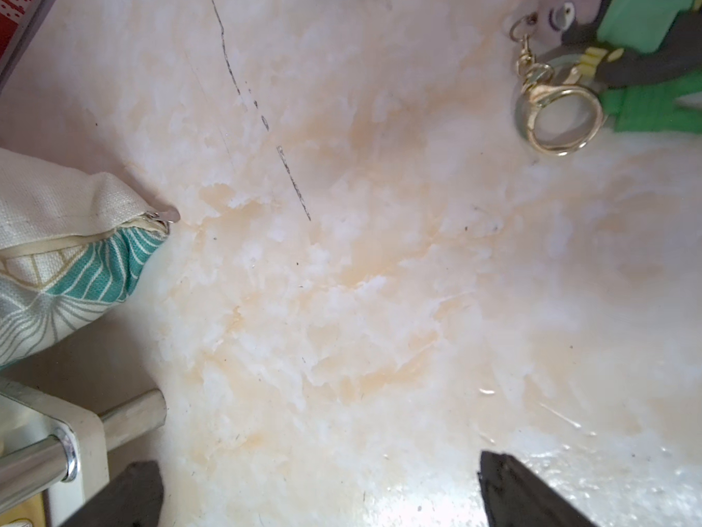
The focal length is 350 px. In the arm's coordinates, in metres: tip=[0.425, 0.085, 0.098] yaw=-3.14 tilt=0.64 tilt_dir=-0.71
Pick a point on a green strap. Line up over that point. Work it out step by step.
Green strap: at (645, 107)
Spot straight below the gripper: (408, 388)
Offset right in the picture ≈ 0.079 m
Offset up in the picture ≈ 0.106 m
Picture right, in the arm's axes = (cos(yaw), sin(yaw)) = (cos(-3.14), sin(-3.14)) = (-1.000, -0.002)
Picture up, in the arm's axes = (-sin(yaw), cos(yaw)) = (0.002, -1.000)
Move = offset right × picture right + offset up × picture up = 0.079 × (-1.000, -0.002) + 0.106 × (0.002, -1.000) = (-0.079, -0.106) m
Target = tip + move = (0.425, 0.085) + (-0.079, -0.106) = (0.346, -0.021) m
Distance to move = √((-0.079)² + (-0.106)²) = 0.132 m
Lined up to begin with (within 0.02 m)? 0.132 ≥ 0.02, so no
